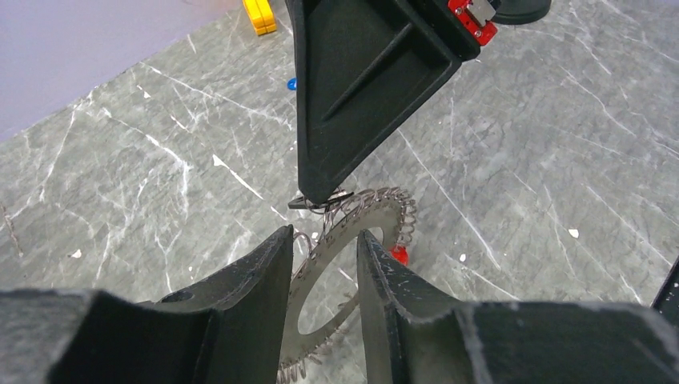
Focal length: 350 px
<question>The surface at [598, 156] from the surface at [669, 197], distance (m)?</question>
<answer>0.069 meters.</answer>
<question>What's the depth to the surface at [598, 156] (m)?</question>
<answer>0.361 meters.</answer>
<question>If you measured from the camera, how much farther would the surface at [556, 33] be than the surface at [586, 154] (m)?</question>
<answer>0.116 meters.</answer>
<question>Find out if the surface at [44, 117] is farther than 0.4 meters from the camera
Return a boolean.</question>
<answer>True</answer>
<question>How far into the scene is the surface at [225, 365], counting from the camera (m)?</question>
<answer>0.063 meters.</answer>
<question>Tell me the distance from the camera to the surface at [307, 146]. I need it in m.</question>
<answer>0.144 meters.</answer>
<question>Find the distance between the surface at [669, 197] and the camera. I need it in m.</question>
<answer>0.327 meters.</answer>
